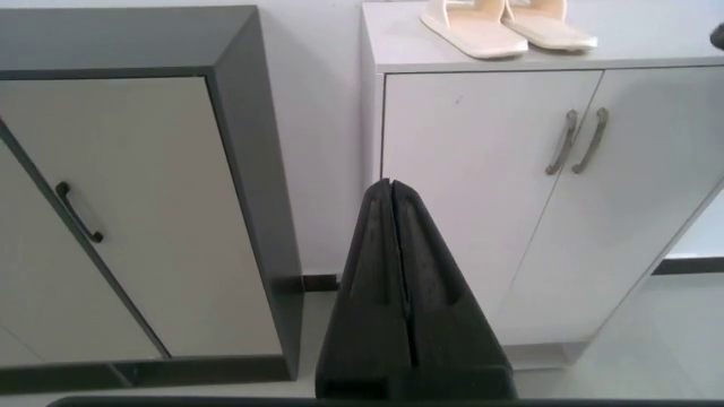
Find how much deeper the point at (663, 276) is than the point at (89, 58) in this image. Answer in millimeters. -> The distance from the camera to the point at (663, 276) exceeds that to the point at (89, 58) by 685 millimeters.
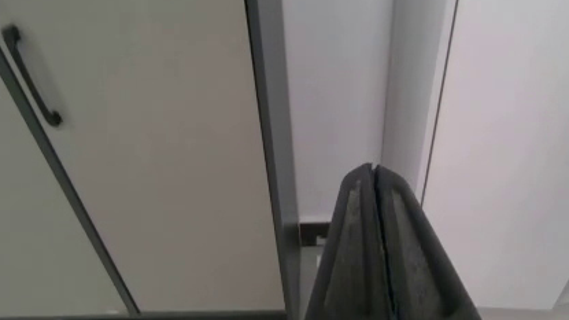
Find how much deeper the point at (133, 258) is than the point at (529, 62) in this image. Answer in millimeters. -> The distance from the camera to the point at (133, 258) exceeds that to the point at (529, 62) by 203 millimeters.
